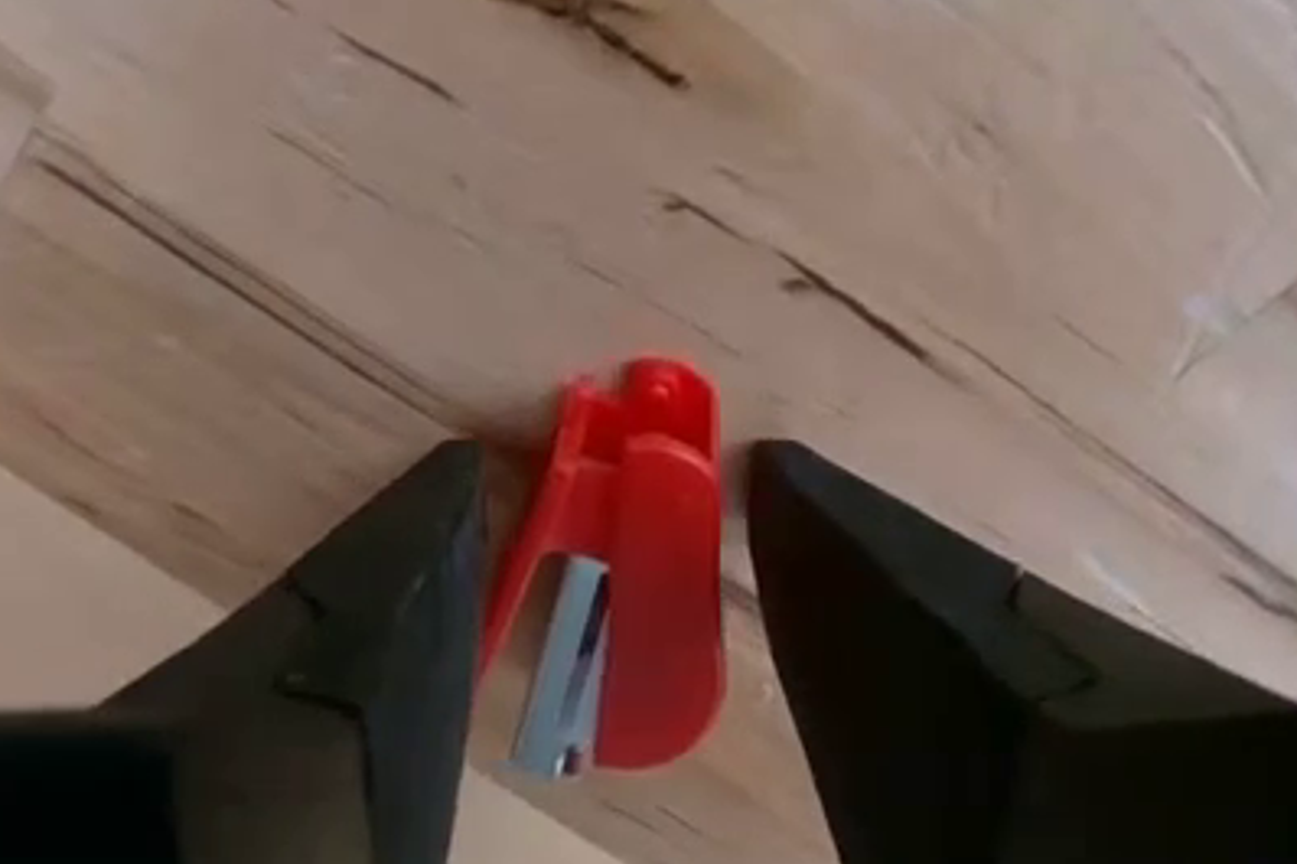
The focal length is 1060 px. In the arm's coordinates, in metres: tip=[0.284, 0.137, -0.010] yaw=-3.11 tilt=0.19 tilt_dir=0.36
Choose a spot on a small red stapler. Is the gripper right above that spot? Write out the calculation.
Small red stapler: pixel (627, 575)
Where the gripper would land: (631, 476)
Error right in the picture ≈ 0.001 m
Error up in the picture ≈ -0.002 m
Picture right, in the arm's axes = (cos(yaw), sin(yaw)) = (cos(-3.11), sin(-3.11)) = (-1.000, -0.032)
Picture up, in the arm's axes = (-sin(yaw), cos(yaw)) = (0.032, -1.000)
Move = error right × picture right + error up × picture up = 0.001 × (-1.000, -0.032) + (-0.002) × (0.032, -1.000) = (-0.001, 0.002) m
New position = tip + move = (0.284, 0.137) + (-0.001, 0.002) = (0.283, 0.139) m
Length of the move = √((-0.001)² + 0.002²) = 0.002 m
Lined up (within 0.02 m)? 0.002 < 0.02, so yes
